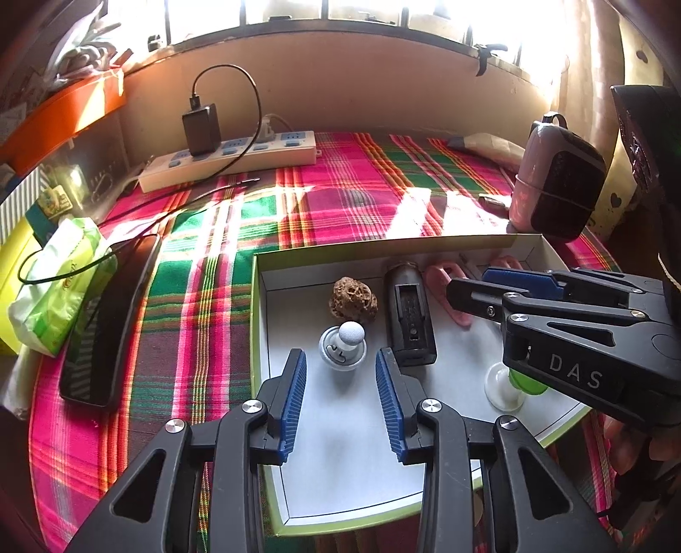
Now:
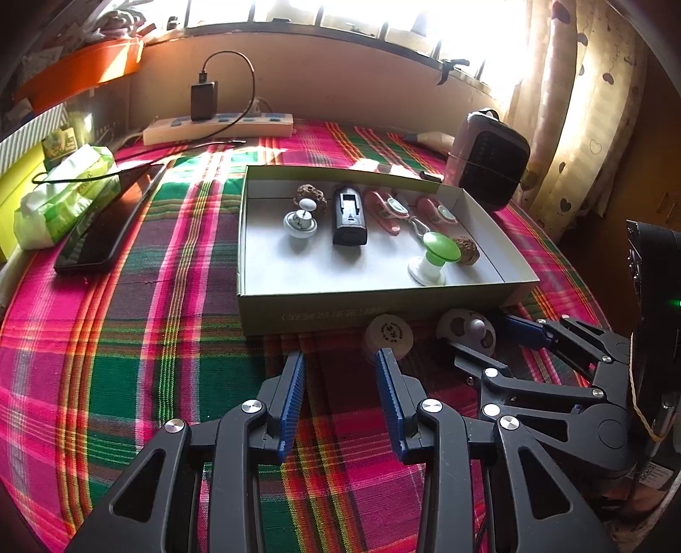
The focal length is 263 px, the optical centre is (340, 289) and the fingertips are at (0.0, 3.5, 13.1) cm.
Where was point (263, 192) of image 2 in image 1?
[287, 281]
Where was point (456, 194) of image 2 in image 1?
[533, 242]
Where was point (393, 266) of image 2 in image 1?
[467, 384]
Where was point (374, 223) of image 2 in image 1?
[440, 311]
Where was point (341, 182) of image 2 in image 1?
[394, 257]
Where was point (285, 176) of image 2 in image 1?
[315, 259]
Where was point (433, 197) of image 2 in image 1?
[508, 252]
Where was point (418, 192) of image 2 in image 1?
[489, 249]
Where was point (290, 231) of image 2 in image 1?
[330, 365]
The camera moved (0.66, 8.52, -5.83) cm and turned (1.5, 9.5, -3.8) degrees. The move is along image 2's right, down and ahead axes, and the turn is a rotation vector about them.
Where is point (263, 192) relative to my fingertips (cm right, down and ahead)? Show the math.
Same point in image 1: (287, 281)
Lens distortion: too large to triangulate
Depth by eye ≈ 22.1 cm
Right of the camera ≈ -7.0 cm
Down from the camera ≈ -8.8 cm
From the fingertips = (right, down, depth) - fingertips = (-7.0, -8.8, 22.1) - (0.0, 3.5, 13.1) = (-7.0, -12.3, 9.0) cm
Between the fingers? no
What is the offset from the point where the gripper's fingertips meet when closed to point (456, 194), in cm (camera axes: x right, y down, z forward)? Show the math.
Same point in image 1: (533, 242)
Lens distortion: too large to triangulate
Depth by eye ≈ 27.4 cm
Right of the camera ≈ 13.7 cm
Down from the camera ≈ -11.2 cm
From the fingertips = (right, down, depth) - fingertips = (13.7, -11.2, 27.4) - (0.0, 3.5, 13.1) = (13.7, -14.7, 14.3) cm
Between the fingers? no
